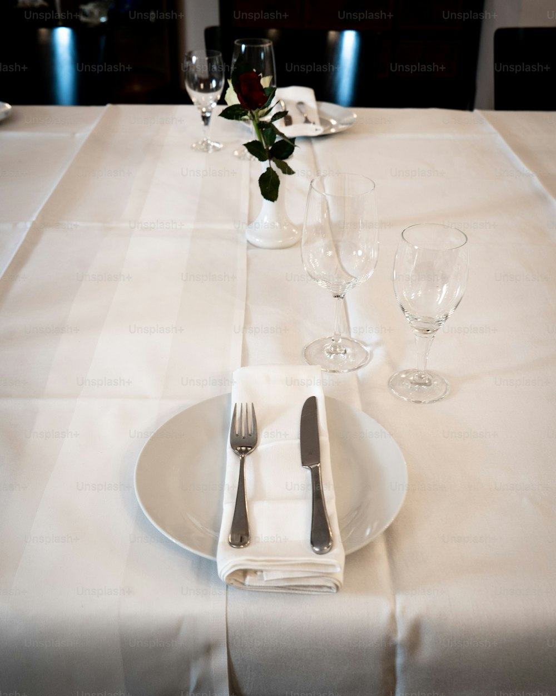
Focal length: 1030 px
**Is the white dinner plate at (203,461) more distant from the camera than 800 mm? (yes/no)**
Yes.

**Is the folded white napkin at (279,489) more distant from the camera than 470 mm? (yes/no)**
Yes.

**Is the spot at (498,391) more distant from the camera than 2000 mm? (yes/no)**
No.

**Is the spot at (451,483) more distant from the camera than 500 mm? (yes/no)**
Yes.

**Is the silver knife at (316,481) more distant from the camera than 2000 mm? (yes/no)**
No.

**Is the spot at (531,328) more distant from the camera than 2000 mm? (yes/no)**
No.

